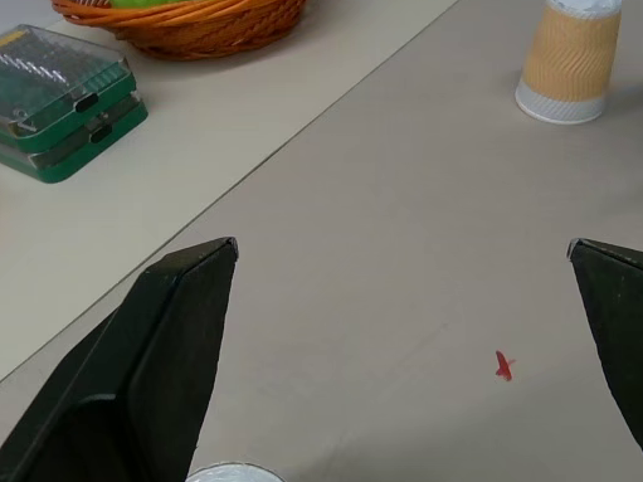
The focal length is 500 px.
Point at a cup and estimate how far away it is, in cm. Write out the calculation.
Position in the image: (563, 87)
Edges: (533, 44), (613, 60)
Span in the image = √((613 − 533)² + (60 − 44)²) = 82 px
Real span ≈ 5.6 cm
Distance = focal length × real span ÷ span in the image = 500 × 5.6 ÷ 82 = 34.1 cm
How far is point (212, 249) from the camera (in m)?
0.092
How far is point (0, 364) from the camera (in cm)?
27.2
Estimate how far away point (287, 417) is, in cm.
23.9
